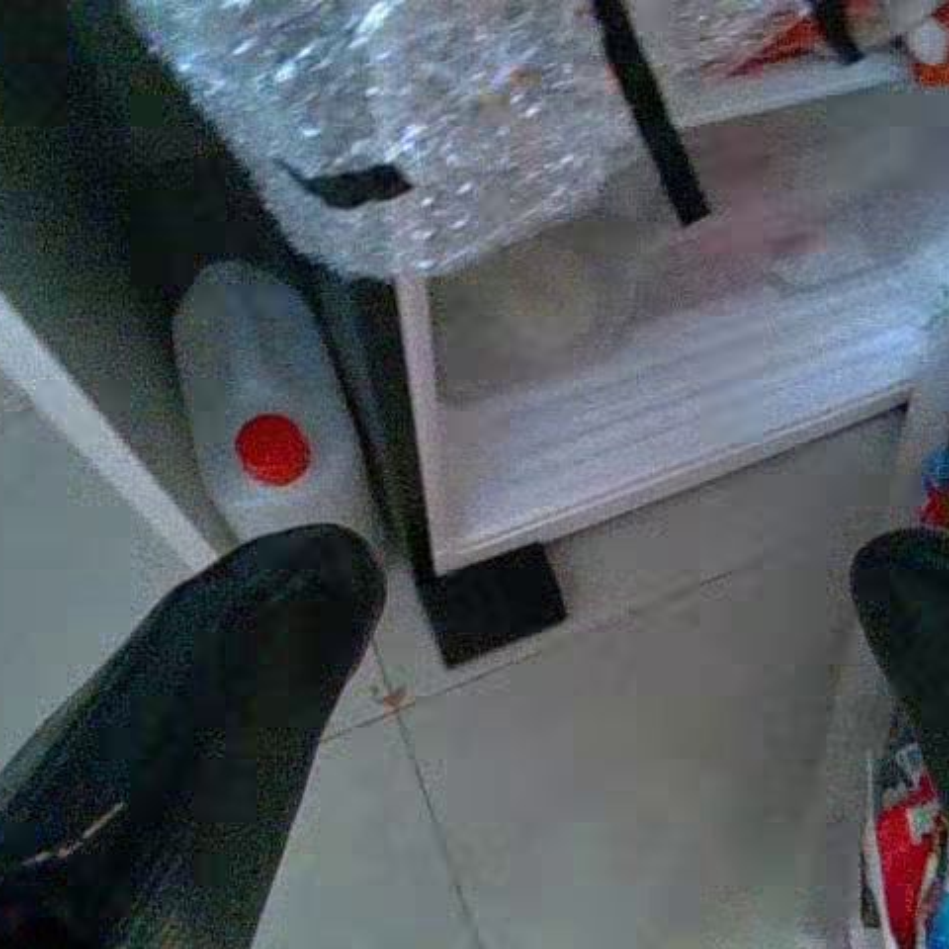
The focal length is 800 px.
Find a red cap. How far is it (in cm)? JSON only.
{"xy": [271, 426], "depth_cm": 49.9}
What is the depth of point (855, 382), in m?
0.684
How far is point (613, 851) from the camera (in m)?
0.599
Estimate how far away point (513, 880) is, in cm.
58.6
